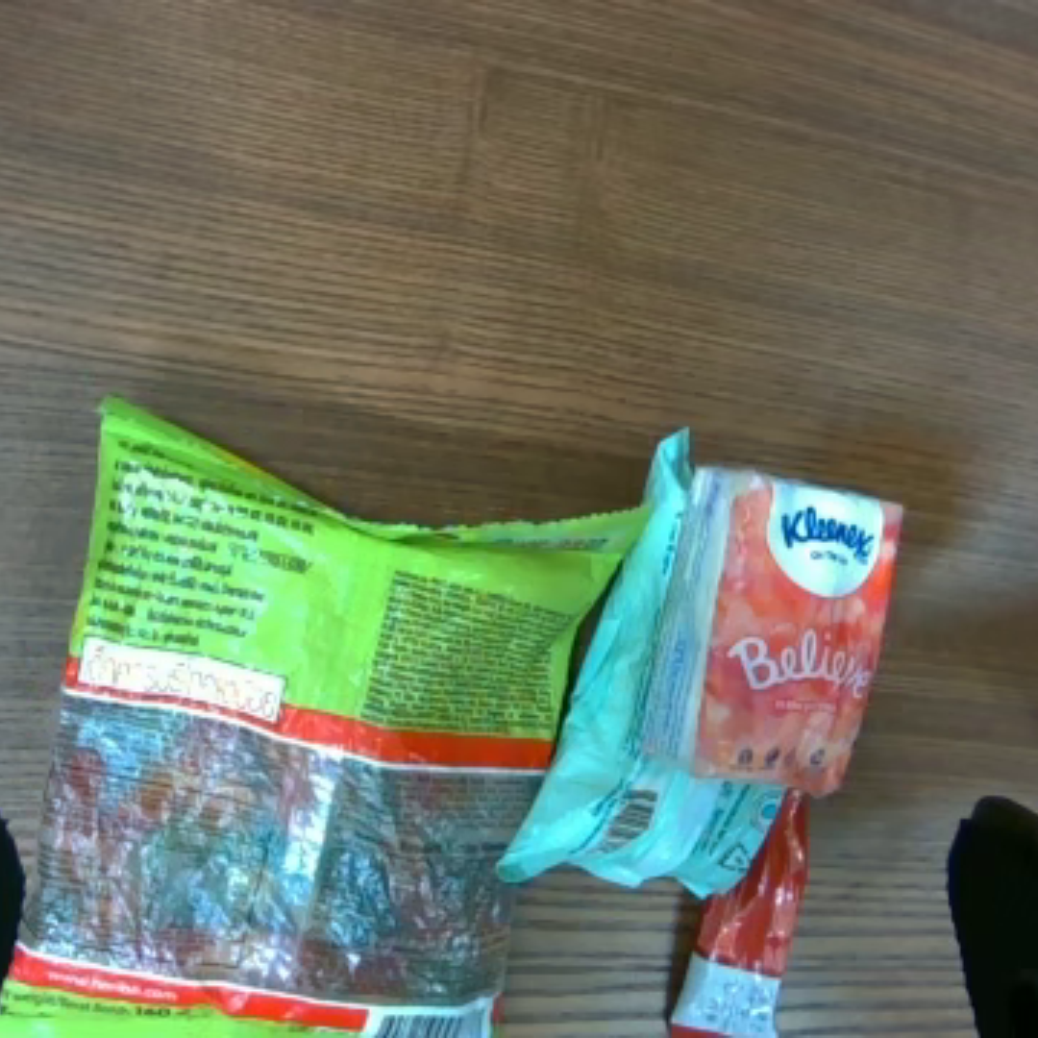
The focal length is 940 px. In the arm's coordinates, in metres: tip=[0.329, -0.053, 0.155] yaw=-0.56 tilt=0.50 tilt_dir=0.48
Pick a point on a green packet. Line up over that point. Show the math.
Green packet: at (632, 820)
Where the gripper would land: (334, 638)
Offset right in the picture ≈ 0.077 m
Offset up in the picture ≈ -0.050 m
Picture right, in the arm's axes = (cos(yaw), sin(yaw)) = (cos(-0.56), sin(-0.56)) = (0.847, -0.531)
Picture up, in the arm's axes = (-sin(yaw), cos(yaw)) = (0.531, 0.847)
Move = offset right × picture right + offset up × picture up = 0.077 × (0.847, -0.531) + (-0.050) × (0.531, 0.847) = (0.039, -0.083) m
Target = tip + move = (0.329, -0.053) + (0.039, -0.083) = (0.368, -0.136) m
Length of the move = √(0.039² + (-0.083)²) = 0.092 m
Lined up already (within 0.02 m)? 0.092 ≥ 0.02, so no
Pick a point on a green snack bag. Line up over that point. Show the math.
Green snack bag: at (309, 702)
Where the gripper would land: (334, 638)
Offset right in the picture ≈ -0.005 m
Offset up in the picture ≈ -0.016 m
Picture right, in the arm's axes = (cos(yaw), sin(yaw)) = (cos(-0.56), sin(-0.56)) = (0.847, -0.531)
Picture up, in the arm's axes = (-sin(yaw), cos(yaw)) = (0.531, 0.847)
Move = offset right × picture right + offset up × picture up = -0.005 × (0.847, -0.531) + (-0.016) × (0.531, 0.847) = (-0.013, -0.011) m
Target = tip + move = (0.329, -0.053) + (-0.013, -0.011) = (0.316, -0.064) m
Length of the move = √((-0.013)² + (-0.011)²) = 0.017 m
Lined up already (within 0.02 m)? 0.017 < 0.02, so yes
